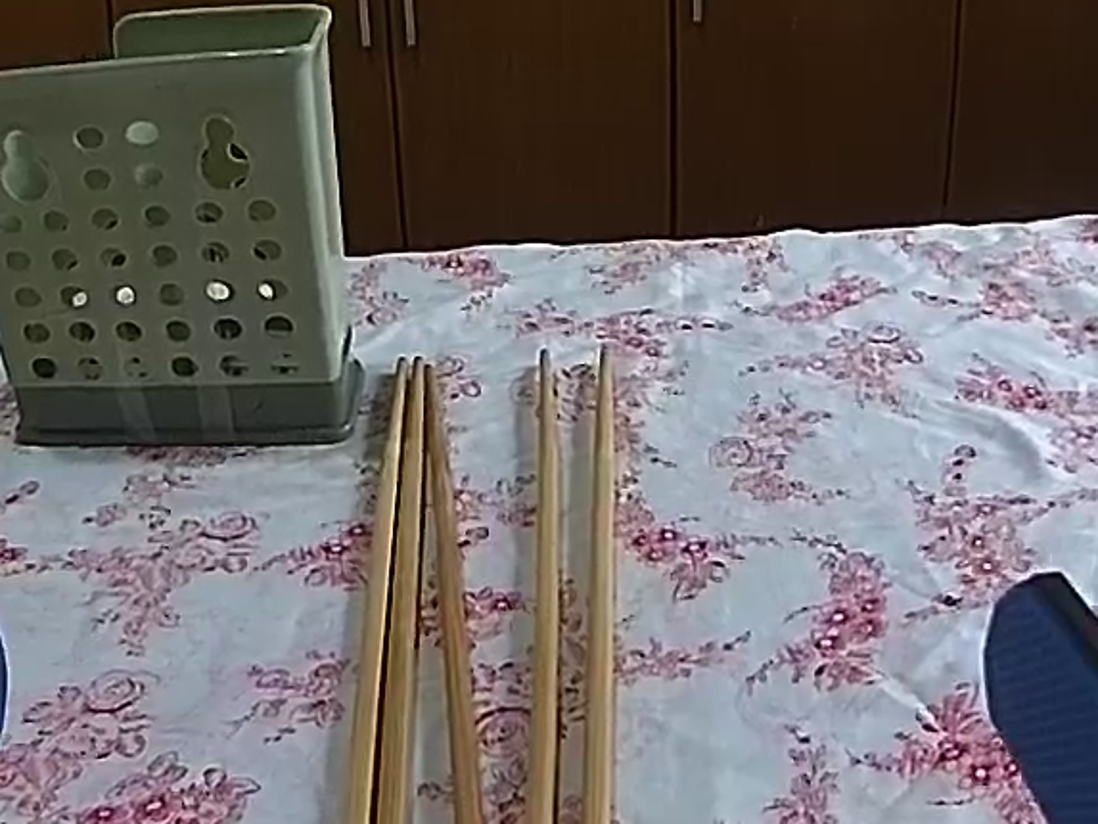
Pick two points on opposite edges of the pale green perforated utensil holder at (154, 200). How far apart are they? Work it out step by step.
Real span ~ 15.3 cm
Edge pixels: (126, 17), (161, 443)
Apparent span = sqrt((161 - 126)**2 + (443 - 17)**2) = 427 px
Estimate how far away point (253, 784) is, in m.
0.264
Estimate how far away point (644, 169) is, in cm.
160.8
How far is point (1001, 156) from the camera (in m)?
1.615
